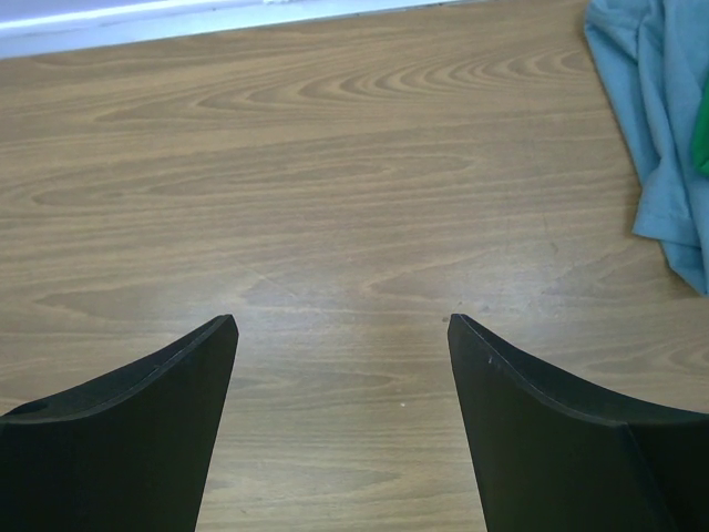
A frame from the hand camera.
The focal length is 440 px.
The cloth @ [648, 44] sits 333 millimeters from the gripper's fingertips.
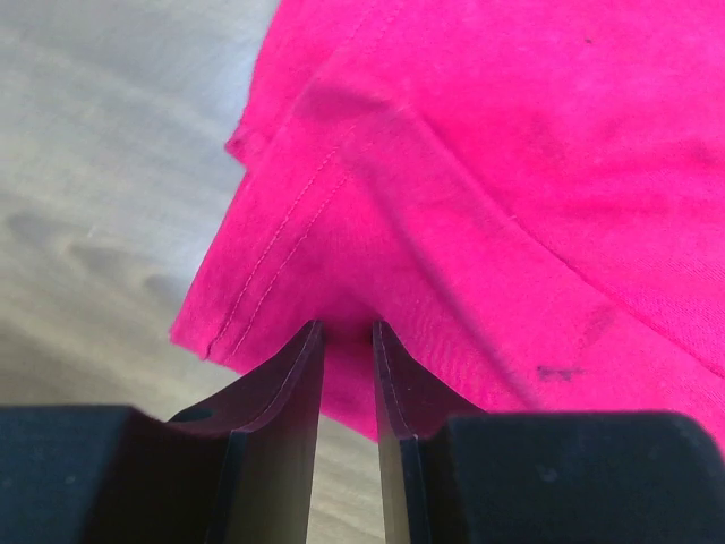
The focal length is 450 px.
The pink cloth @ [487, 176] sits 67 millimeters from the gripper's fingertips.
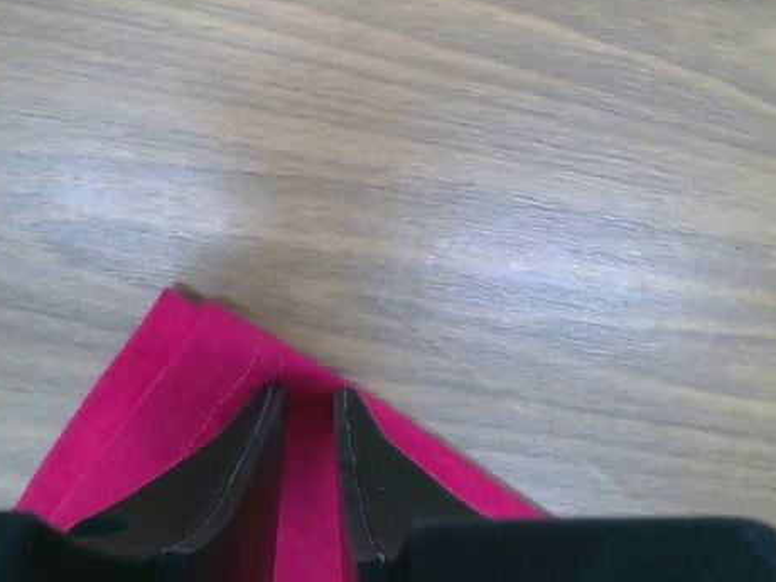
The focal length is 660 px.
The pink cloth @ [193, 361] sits 27 millimeters from the gripper's fingertips.
